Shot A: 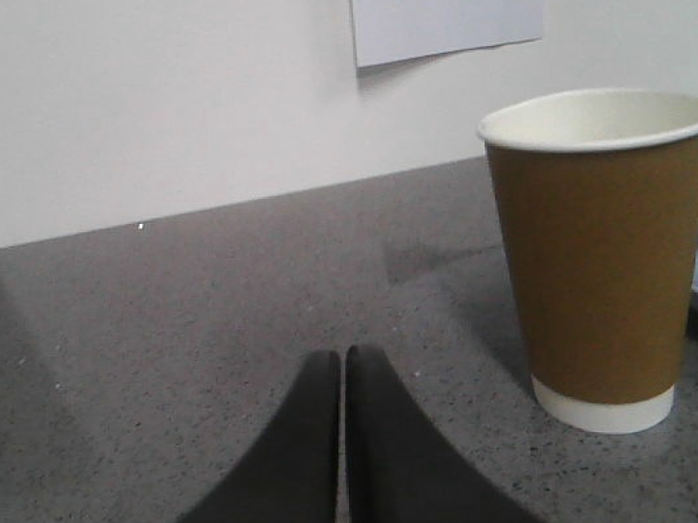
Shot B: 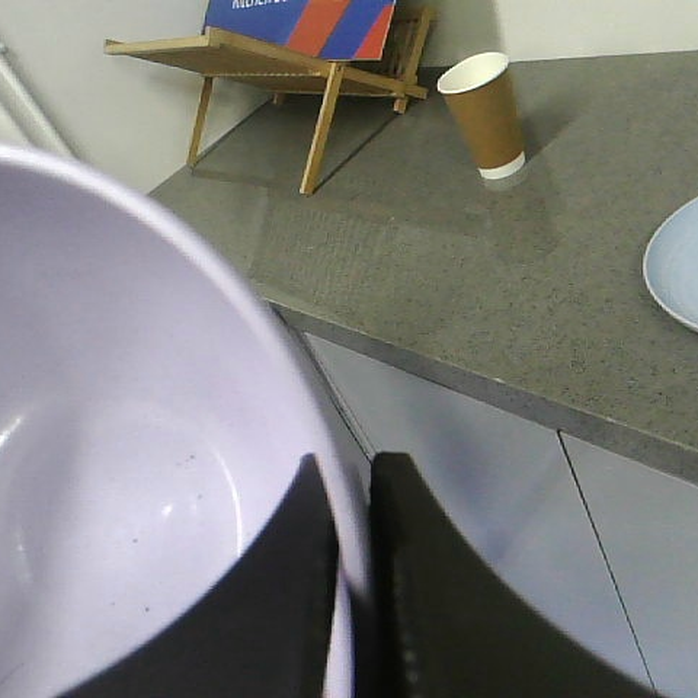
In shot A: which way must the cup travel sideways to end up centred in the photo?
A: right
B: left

B

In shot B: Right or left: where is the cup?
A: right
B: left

A

